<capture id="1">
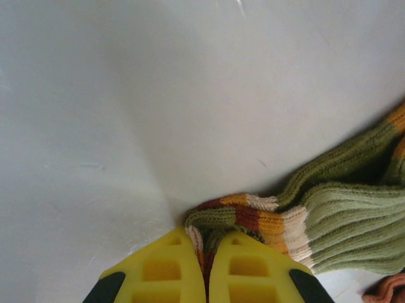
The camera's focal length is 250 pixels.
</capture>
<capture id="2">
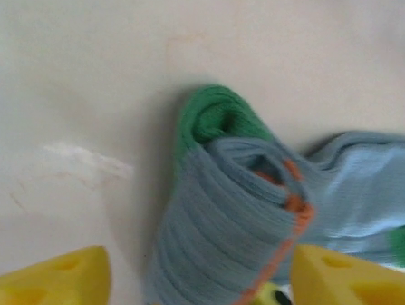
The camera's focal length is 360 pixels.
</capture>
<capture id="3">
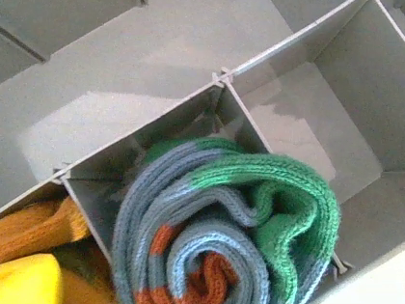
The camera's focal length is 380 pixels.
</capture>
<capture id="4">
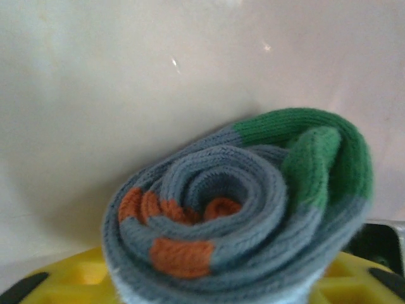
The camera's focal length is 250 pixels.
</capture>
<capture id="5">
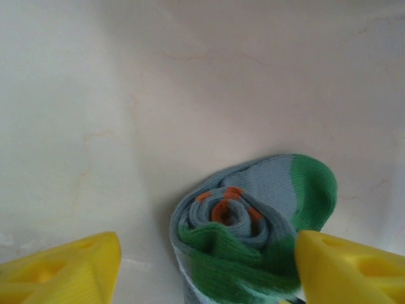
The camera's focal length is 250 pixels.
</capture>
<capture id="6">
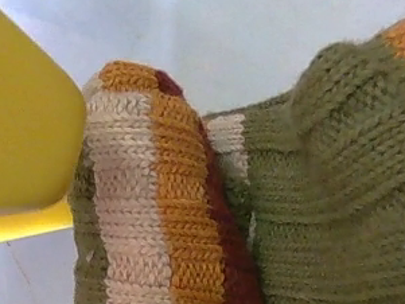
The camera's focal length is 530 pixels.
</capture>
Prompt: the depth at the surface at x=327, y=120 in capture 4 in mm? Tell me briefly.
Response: Its depth is about 72 millimeters.

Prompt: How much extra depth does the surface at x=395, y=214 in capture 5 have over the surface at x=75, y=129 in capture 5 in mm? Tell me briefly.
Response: 197 millimeters.

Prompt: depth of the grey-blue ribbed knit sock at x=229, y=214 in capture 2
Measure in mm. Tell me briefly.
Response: Depth: 112 millimeters.

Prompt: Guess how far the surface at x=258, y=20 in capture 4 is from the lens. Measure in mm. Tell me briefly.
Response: Roughly 71 millimeters from the viewpoint.

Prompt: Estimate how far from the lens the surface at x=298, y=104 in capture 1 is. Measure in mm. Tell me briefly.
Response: It's roughly 74 millimeters from the lens.

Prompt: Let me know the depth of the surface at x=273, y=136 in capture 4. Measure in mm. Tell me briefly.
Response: Close to 79 millimeters.

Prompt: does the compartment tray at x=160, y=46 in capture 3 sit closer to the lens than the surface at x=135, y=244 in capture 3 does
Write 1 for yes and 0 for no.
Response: 0

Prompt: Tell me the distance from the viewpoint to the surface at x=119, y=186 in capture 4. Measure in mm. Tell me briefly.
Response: 73 millimeters, roughly.

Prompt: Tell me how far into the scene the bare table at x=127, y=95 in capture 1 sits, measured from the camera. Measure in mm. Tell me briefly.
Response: I'd say 58 millimeters.

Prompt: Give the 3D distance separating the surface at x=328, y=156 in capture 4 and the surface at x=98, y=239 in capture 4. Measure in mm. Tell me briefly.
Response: It's about 71 millimeters.

